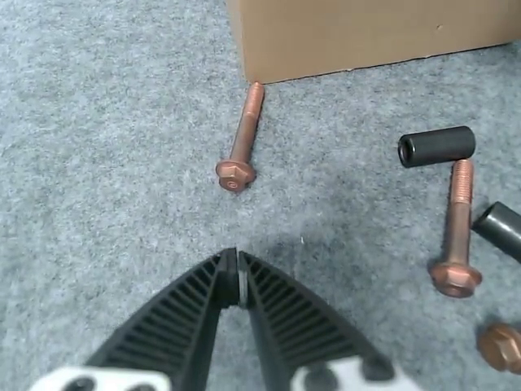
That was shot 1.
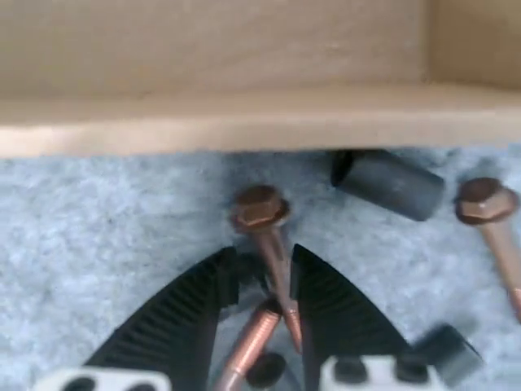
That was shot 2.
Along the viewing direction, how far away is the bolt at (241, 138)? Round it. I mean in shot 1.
about 21 cm
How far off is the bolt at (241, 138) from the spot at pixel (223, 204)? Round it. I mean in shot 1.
about 4 cm
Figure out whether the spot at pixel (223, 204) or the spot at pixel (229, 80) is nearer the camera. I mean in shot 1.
the spot at pixel (223, 204)
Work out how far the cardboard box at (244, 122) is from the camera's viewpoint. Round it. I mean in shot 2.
about 6 cm
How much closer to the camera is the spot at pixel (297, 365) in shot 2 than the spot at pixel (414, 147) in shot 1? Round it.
3 cm
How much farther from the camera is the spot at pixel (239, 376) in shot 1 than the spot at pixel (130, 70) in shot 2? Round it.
4 cm
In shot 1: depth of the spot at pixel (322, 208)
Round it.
about 20 cm
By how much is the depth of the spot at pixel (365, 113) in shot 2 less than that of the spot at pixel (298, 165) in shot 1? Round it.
15 cm
